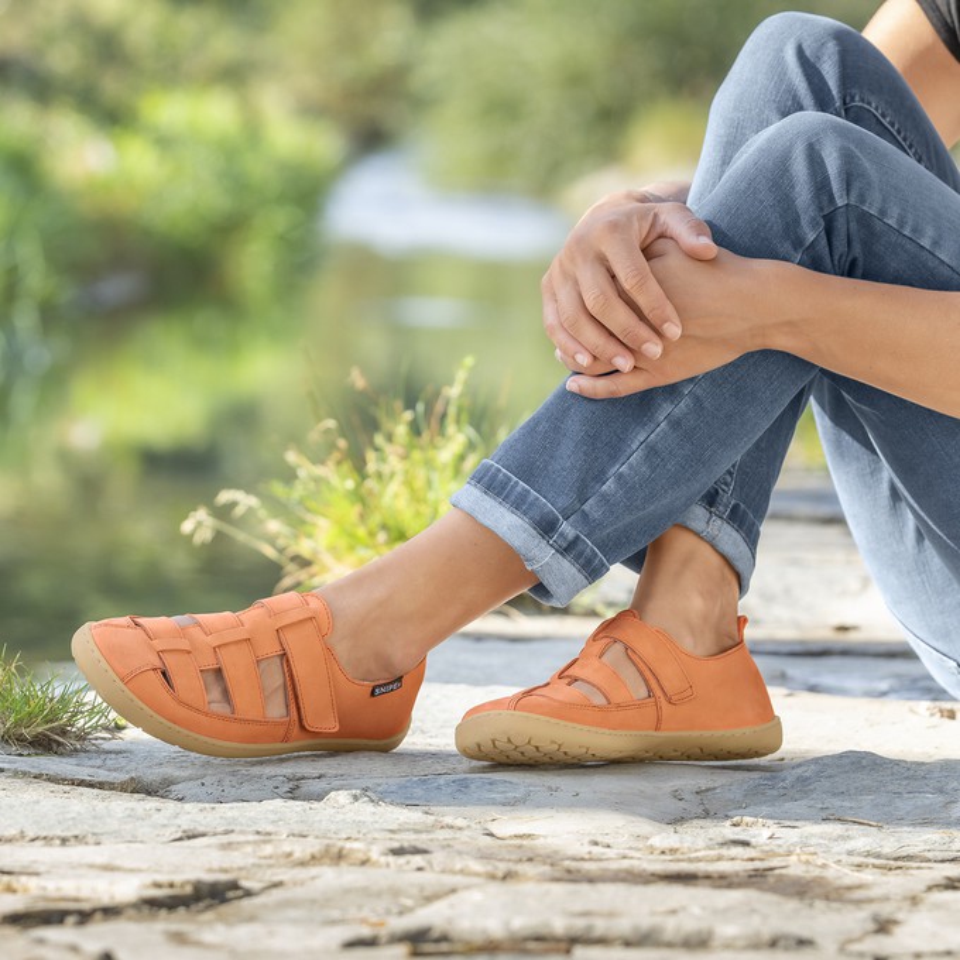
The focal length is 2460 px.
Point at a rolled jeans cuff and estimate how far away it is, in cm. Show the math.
Pixel: (532, 532)
Endpoints: (472, 476), (586, 586)
Apparent span = sqrt((586 - 472)^2 + (586 - 476)^2) = 158 px
True span ≈ 11.4 cm
Depth = focal length * true span / apparent span = 2460 * 11.4 / 158 = 177.5 cm
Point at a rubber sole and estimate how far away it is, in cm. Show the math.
Pixel: (181, 734)
Endpoints: (76, 664), (398, 746)
Apparent span = sqrt((398 - 76)^2 + (746 - 664)^2) = 332 px
True span ≈ 23.9 cm
Depth = focal length * true span / apparent span = 2460 * 23.9 / 332 = 177.1 cm
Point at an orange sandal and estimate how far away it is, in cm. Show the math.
Pixel: (242, 678)
Endpoints: (75, 655), (411, 706)
Apparent span = sqrt((411 - 75)^2 + (706 - 655)^2) = 340 px
True span ≈ 24.9 cm
Depth = focal length * true span / apparent span = 2460 * 24.9 / 340 = 180.2 cm
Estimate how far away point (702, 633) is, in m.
1.856
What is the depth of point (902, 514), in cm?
191.1
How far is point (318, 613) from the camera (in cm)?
180.5
